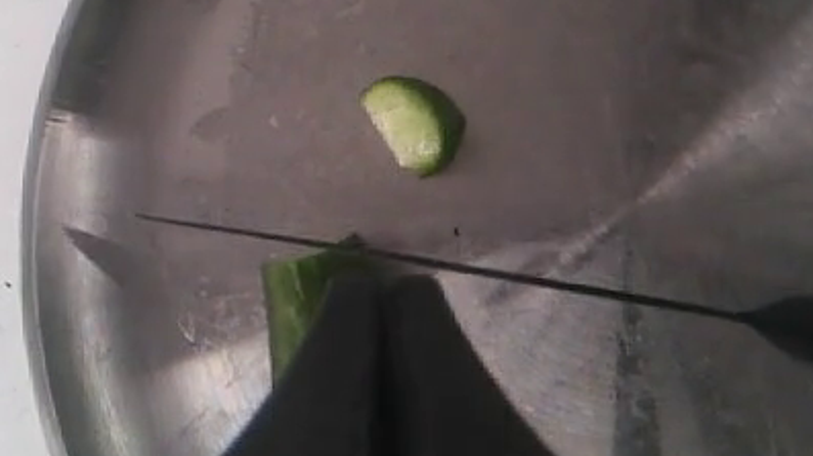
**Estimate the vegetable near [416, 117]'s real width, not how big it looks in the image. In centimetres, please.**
~1.7 cm

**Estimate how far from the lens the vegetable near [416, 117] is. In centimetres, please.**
~21.8 cm

